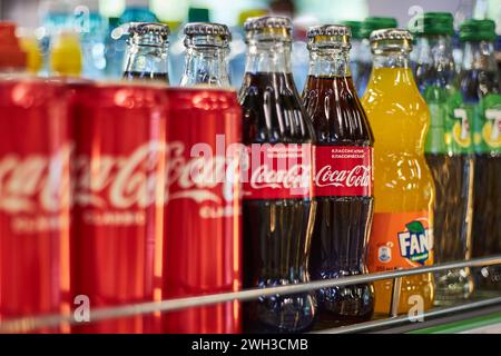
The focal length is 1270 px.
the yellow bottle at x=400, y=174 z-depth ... 90.9 cm.
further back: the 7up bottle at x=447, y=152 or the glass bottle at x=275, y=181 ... The 7up bottle.
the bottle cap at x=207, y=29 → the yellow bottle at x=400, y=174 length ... 20.2 cm.
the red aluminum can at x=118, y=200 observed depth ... 68.0 cm.
